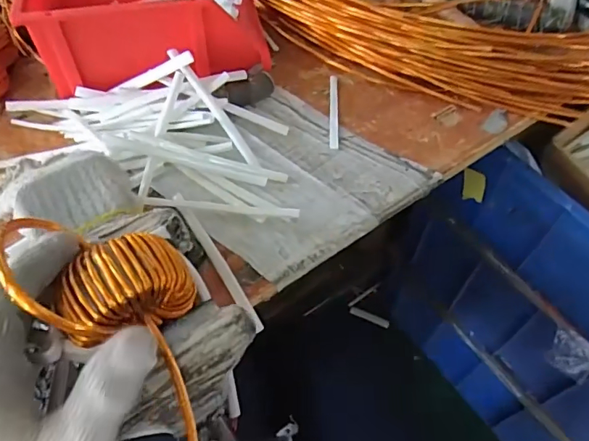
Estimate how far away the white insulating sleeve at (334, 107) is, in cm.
56.9
